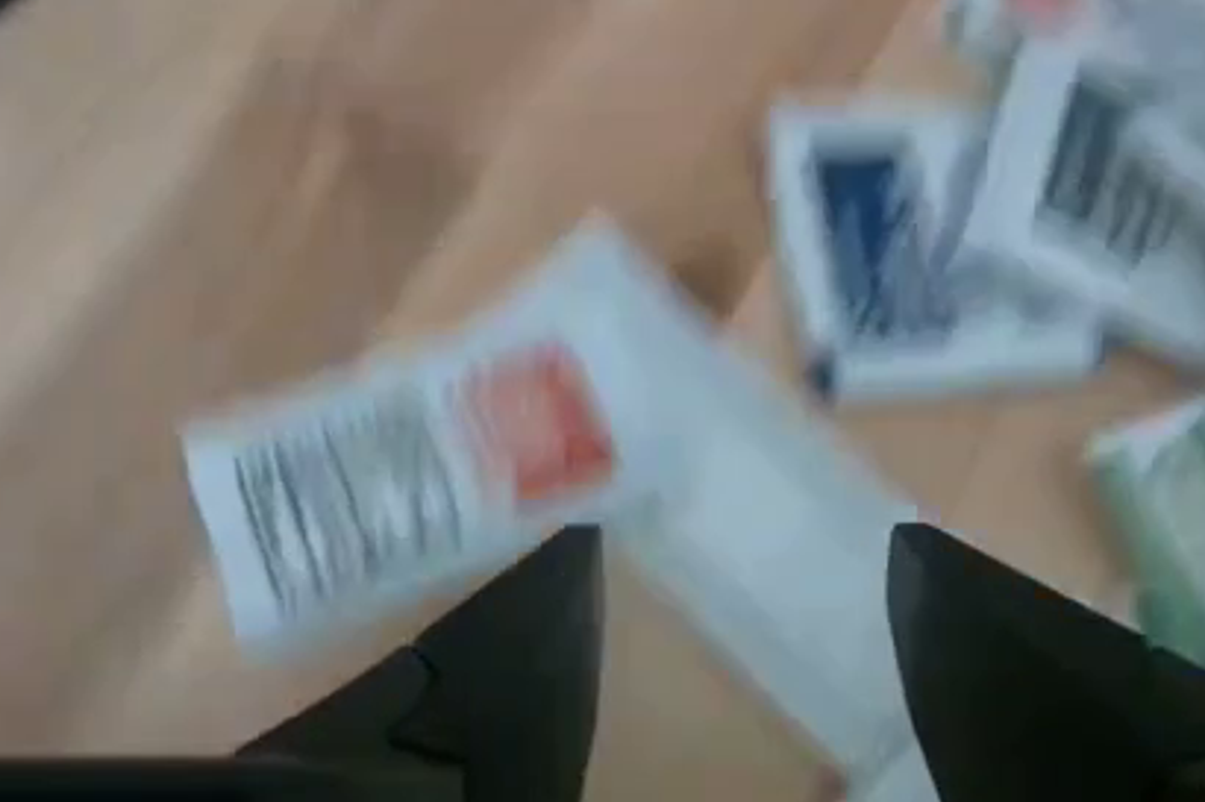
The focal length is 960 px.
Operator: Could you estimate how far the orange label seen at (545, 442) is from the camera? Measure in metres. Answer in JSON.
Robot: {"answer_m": 0.134}
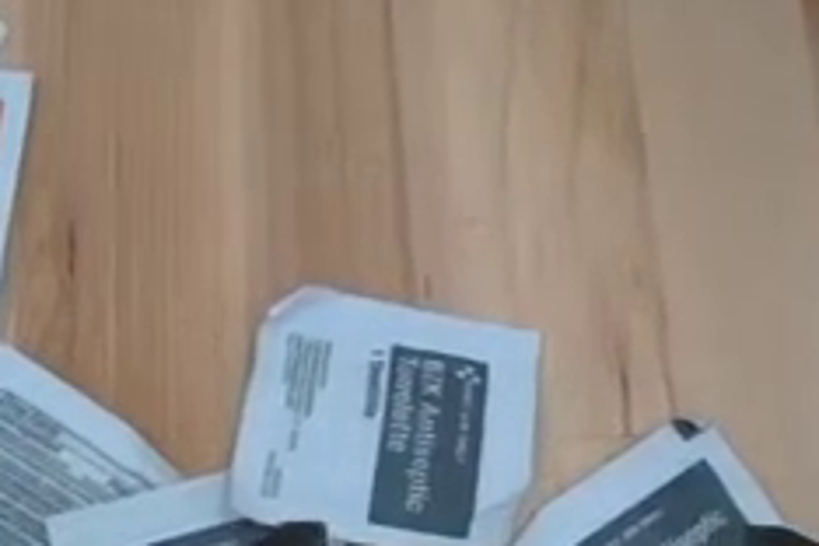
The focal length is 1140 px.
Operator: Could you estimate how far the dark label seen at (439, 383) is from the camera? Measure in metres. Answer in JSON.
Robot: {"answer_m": 0.227}
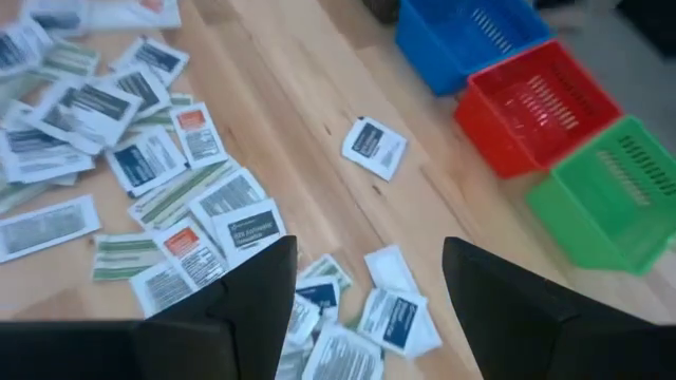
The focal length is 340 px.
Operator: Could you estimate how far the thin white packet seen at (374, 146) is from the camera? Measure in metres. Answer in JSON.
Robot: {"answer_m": 0.337}
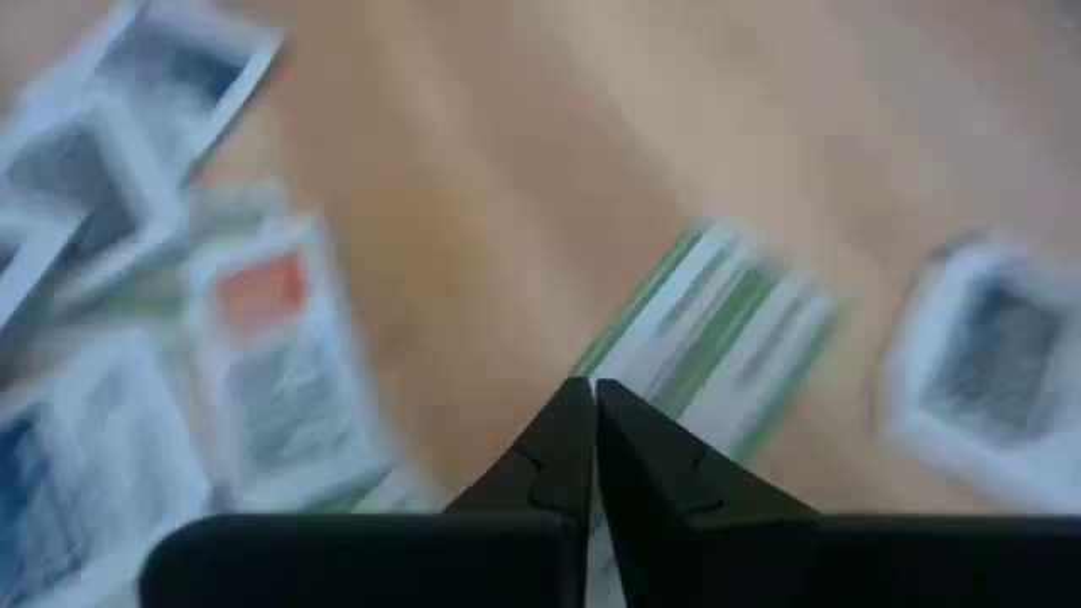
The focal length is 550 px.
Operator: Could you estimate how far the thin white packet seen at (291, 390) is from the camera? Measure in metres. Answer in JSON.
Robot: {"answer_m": 0.116}
